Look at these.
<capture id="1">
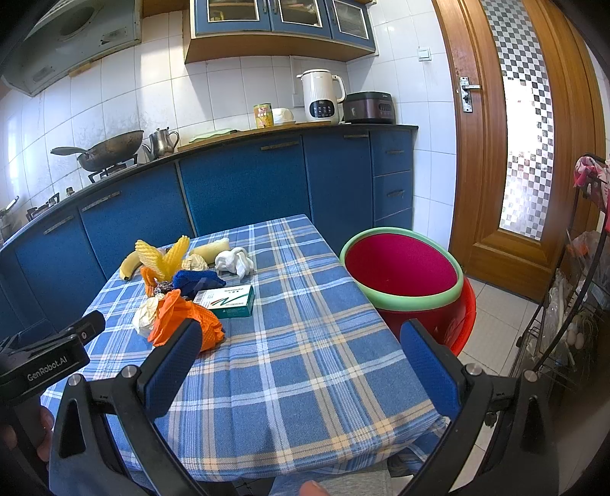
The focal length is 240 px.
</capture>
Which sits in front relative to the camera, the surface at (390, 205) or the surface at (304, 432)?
The surface at (304, 432).
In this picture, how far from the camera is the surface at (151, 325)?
9.8 in.
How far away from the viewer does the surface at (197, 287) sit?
13.1 in.
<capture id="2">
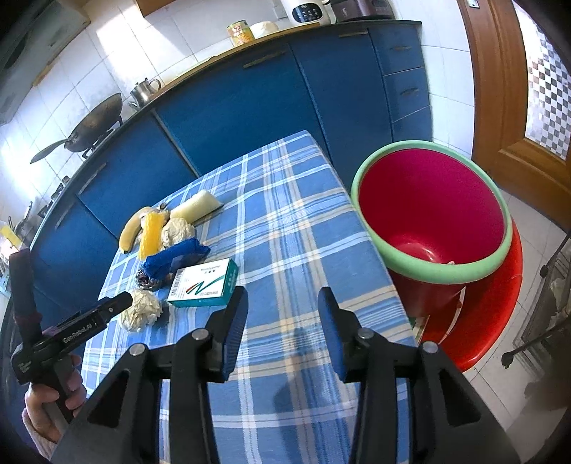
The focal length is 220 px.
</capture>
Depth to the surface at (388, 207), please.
15.4 in.
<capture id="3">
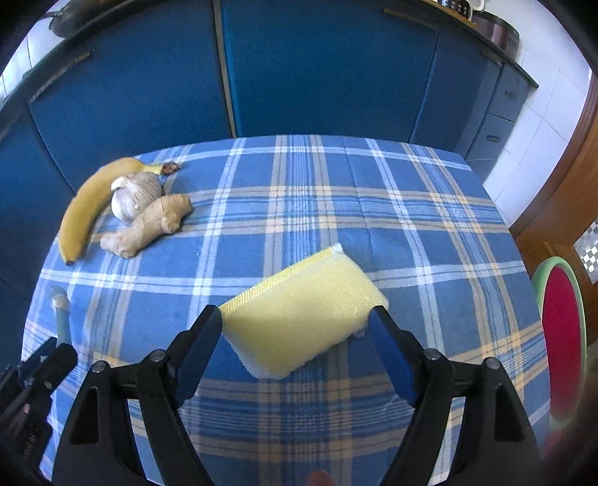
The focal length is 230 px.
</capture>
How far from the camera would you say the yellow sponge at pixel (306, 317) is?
4.7 in.
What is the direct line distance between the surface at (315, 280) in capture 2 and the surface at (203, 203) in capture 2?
8.6 in.
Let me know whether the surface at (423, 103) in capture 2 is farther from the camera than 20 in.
Yes.
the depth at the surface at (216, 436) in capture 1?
6.1 in.
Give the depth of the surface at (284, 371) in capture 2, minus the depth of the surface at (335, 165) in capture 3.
-2.2 in.
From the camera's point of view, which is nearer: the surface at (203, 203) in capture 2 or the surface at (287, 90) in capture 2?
The surface at (203, 203) in capture 2.
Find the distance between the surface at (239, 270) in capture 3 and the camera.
6.0 in.
